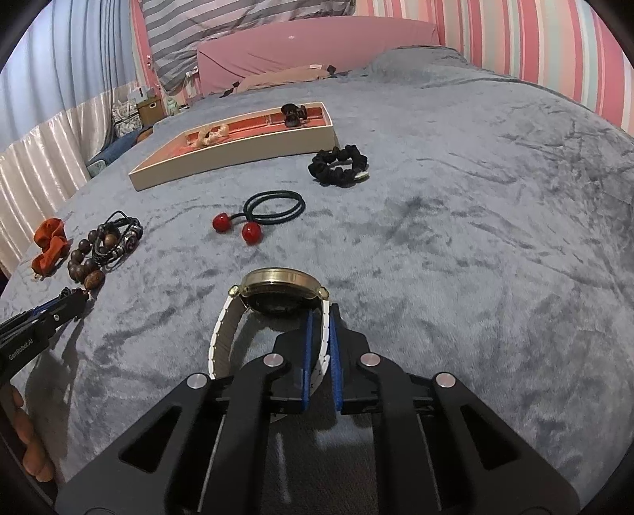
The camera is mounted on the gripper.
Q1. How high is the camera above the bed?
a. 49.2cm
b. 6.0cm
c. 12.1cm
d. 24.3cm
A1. c.

